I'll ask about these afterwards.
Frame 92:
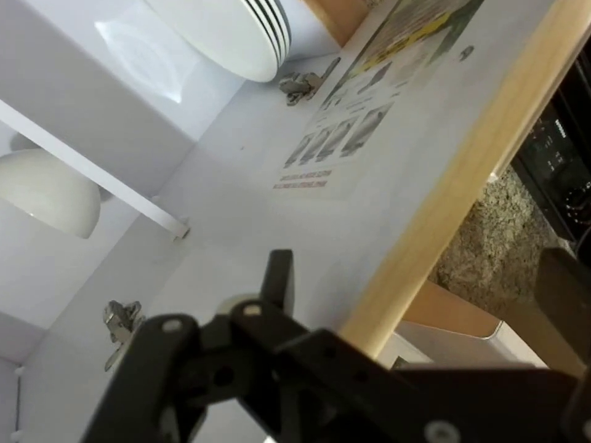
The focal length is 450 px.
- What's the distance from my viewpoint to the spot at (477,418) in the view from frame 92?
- 80 mm.
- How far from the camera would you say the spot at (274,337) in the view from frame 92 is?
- 104 mm.
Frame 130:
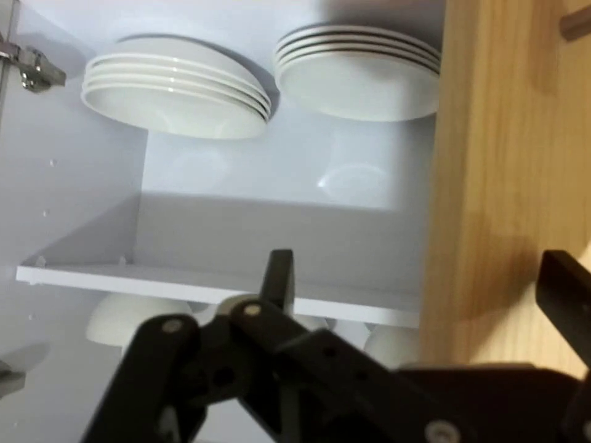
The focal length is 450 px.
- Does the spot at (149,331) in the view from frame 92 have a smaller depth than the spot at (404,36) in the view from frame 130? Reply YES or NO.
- YES.
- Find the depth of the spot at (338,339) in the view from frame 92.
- 95 mm.
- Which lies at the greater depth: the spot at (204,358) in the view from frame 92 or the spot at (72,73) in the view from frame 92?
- The spot at (72,73) in the view from frame 92.
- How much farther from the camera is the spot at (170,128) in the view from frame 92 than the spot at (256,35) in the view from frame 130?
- 194 mm.
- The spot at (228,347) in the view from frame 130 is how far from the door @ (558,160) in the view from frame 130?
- 138 mm.
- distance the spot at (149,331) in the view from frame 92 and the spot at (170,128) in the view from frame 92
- 646 mm.
